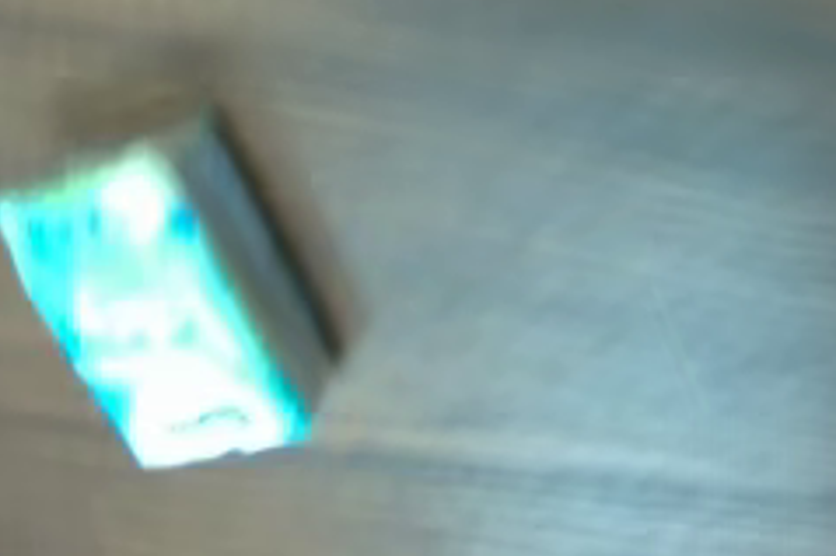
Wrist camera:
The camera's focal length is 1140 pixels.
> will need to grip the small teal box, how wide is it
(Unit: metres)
about 0.057 metres
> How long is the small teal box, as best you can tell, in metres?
about 0.082 metres
